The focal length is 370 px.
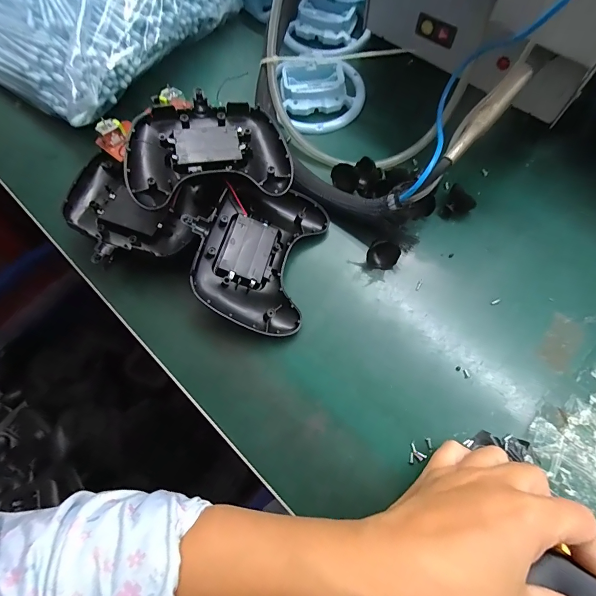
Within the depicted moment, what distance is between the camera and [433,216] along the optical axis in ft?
1.075

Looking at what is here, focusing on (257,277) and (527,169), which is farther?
(527,169)

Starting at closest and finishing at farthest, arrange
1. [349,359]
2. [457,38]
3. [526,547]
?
1. [526,547]
2. [349,359]
3. [457,38]

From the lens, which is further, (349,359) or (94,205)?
(94,205)

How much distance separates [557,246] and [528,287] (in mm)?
61

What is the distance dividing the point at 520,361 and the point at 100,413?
0.701 meters

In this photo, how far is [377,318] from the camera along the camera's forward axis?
0.289 m

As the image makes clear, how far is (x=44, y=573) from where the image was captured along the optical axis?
17.4 cm

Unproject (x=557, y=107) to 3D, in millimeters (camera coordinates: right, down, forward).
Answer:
(226, -166, 323)

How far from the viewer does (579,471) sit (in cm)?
25.3

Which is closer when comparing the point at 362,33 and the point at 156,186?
the point at 156,186

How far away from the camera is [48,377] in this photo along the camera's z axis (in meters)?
0.800

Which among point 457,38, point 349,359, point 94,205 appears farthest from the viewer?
point 457,38

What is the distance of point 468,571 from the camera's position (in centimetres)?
15.4

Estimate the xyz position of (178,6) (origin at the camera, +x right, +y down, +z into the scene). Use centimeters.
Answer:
(-11.7, -28.4, 36.1)

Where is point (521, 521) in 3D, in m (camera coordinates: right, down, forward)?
(0.101, 0.101, 0.168)

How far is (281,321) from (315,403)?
6.6 cm

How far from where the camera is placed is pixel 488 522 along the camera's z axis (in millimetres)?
167

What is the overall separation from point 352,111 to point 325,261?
171 millimetres

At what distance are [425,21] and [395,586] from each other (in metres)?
0.433

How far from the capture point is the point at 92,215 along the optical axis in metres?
0.308

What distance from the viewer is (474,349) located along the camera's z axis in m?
0.280

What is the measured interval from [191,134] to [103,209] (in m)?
0.095
